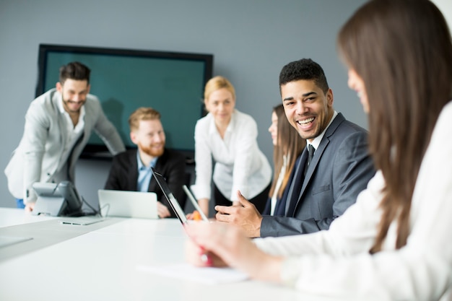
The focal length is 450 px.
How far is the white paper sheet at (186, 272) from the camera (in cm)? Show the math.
Opposite edges: (137, 267), (248, 278)
True size ≈ 25.0 cm
Size in pixels = √((248 - 137)² + (278 - 267)²) = 112 px
Distance from the camera = focal length · true size / size in pixels = 450 · 25.0 / 112 = 100.4 cm
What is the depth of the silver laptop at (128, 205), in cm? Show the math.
Opposite edges: (98, 202), (157, 205)
True size ≈ 35.9 cm
Size in pixels = √((157 - 98)² + (205 - 202)²) = 59 px
Distance from the camera = focal length · true size / size in pixels = 450 · 35.9 / 59 = 273.8 cm
